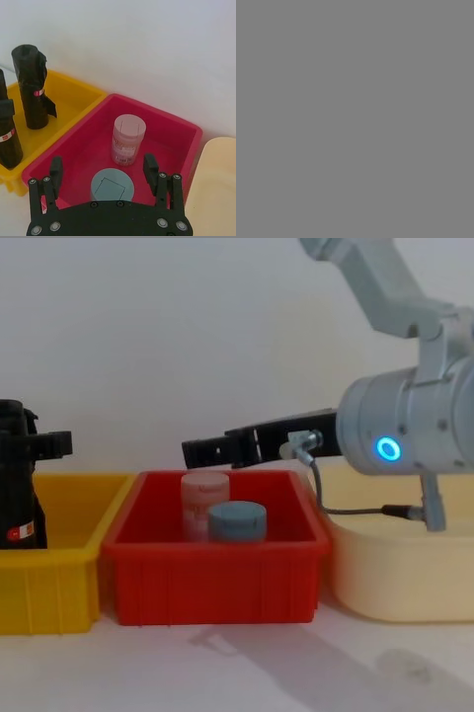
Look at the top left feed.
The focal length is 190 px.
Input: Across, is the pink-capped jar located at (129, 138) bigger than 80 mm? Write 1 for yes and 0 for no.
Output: 0
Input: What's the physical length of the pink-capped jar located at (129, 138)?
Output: Somewhere around 89 mm.
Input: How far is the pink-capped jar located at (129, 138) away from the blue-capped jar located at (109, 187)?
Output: The distance is about 91 mm.
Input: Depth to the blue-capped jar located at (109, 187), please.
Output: Roughly 219 mm.
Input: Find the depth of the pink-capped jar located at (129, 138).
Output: The pink-capped jar located at (129, 138) sits about 288 mm away.
